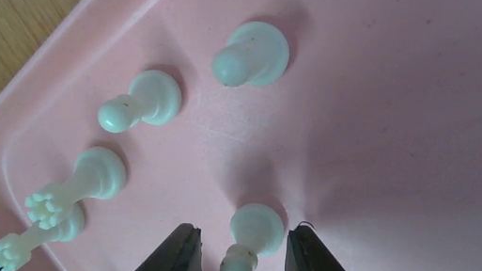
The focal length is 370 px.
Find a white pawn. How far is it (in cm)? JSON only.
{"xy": [99, 173], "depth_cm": 11.4}
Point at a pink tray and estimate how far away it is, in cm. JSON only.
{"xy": [396, 137], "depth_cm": 8.8}
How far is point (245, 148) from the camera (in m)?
0.103
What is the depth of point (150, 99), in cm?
9.8
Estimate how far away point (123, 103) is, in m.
0.088
